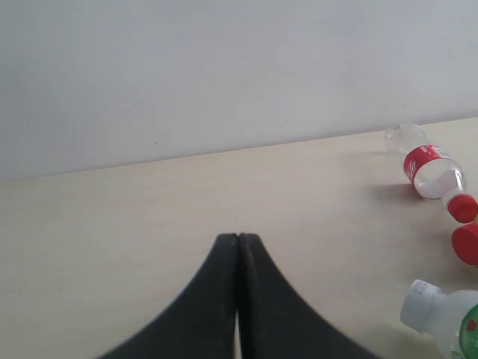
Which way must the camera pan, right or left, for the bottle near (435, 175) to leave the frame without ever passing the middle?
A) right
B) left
B
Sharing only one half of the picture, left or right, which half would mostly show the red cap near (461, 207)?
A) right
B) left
A
